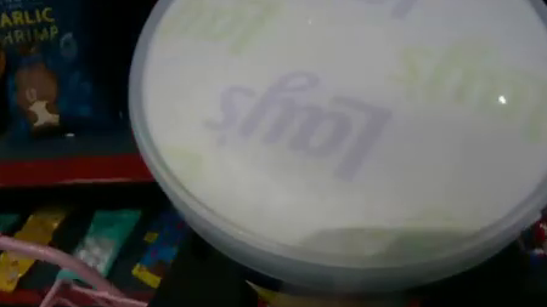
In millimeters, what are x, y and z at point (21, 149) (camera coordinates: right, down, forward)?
(-402, -6, 667)

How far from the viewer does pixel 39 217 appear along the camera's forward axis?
1.111 meters

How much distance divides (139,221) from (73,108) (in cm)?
45.4

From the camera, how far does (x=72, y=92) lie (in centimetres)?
62.8

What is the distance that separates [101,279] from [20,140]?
276mm

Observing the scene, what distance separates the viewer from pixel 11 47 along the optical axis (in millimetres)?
649

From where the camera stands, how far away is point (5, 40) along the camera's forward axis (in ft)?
2.131

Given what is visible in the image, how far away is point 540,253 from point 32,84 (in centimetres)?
92.5

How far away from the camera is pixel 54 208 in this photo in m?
1.125

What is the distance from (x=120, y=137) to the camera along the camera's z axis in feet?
2.032

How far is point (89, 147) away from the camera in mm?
618

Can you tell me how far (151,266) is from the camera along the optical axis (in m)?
0.882

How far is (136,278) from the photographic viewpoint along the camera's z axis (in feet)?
2.894

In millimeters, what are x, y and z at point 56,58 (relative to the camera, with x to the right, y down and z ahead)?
(-331, -146, 635)

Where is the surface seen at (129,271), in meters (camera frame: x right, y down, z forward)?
(-0.321, 0.266, 0.916)
